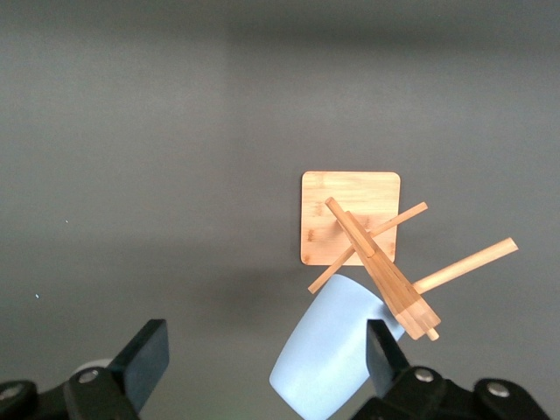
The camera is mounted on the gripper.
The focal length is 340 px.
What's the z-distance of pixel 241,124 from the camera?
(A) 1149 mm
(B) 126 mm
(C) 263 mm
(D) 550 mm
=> (D) 550 mm
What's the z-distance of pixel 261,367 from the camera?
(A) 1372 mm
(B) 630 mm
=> (B) 630 mm
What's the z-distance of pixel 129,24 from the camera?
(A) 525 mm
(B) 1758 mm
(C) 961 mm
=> (A) 525 mm
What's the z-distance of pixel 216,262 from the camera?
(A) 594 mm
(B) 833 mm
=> (A) 594 mm
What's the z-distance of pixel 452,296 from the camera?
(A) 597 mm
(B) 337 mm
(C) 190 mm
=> (A) 597 mm
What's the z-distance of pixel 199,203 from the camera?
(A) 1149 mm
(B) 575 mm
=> (B) 575 mm
